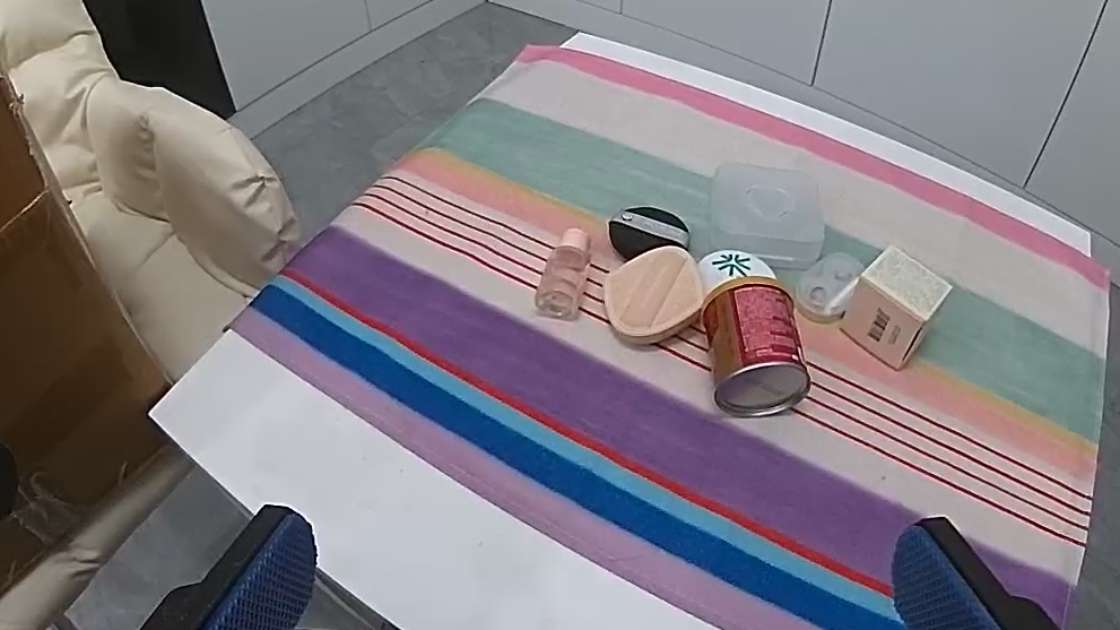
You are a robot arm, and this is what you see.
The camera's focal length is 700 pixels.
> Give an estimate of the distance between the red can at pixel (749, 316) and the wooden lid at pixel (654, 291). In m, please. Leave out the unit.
0.073
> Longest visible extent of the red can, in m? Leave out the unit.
0.081
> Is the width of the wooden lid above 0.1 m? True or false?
False.
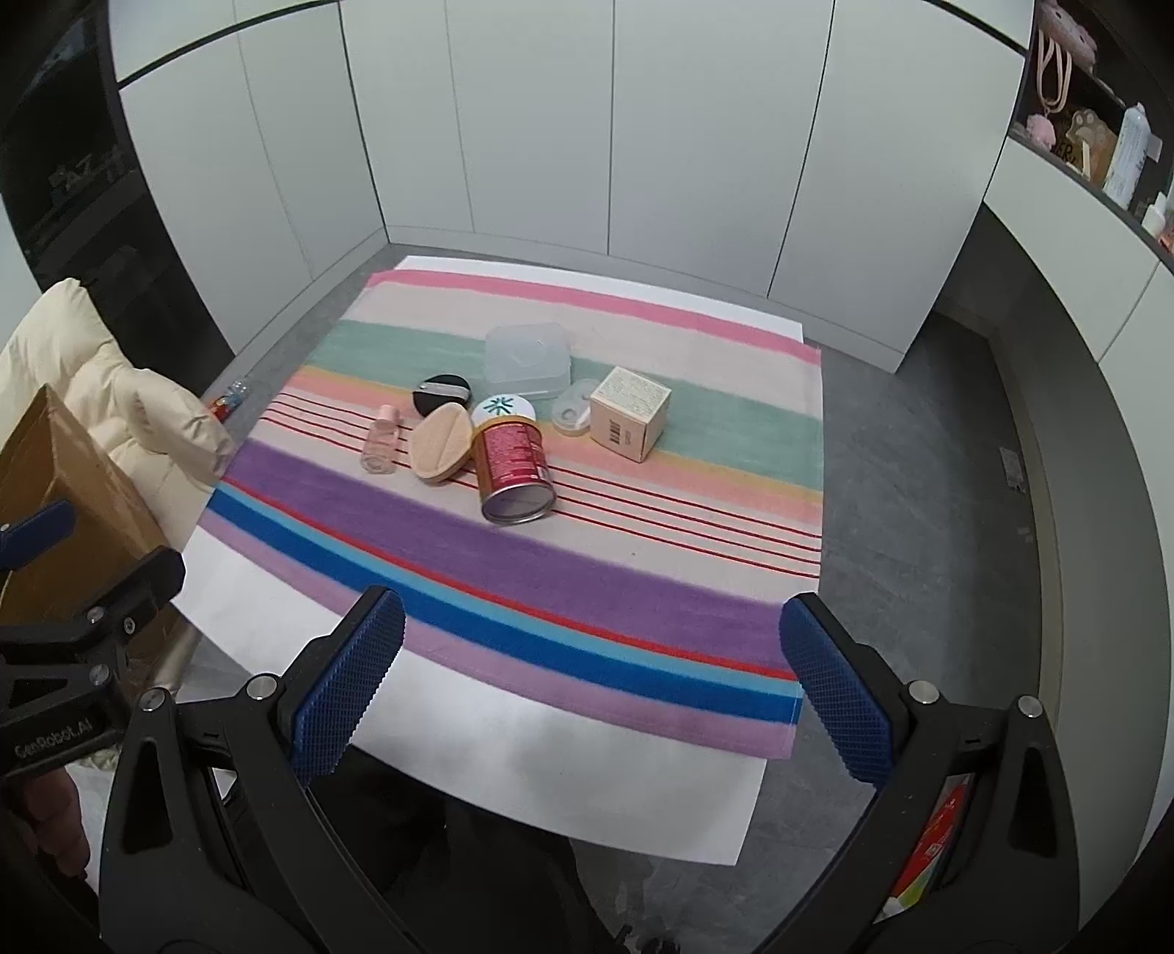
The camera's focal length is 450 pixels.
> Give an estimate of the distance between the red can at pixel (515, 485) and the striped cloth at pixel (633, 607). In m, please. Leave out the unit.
0.118
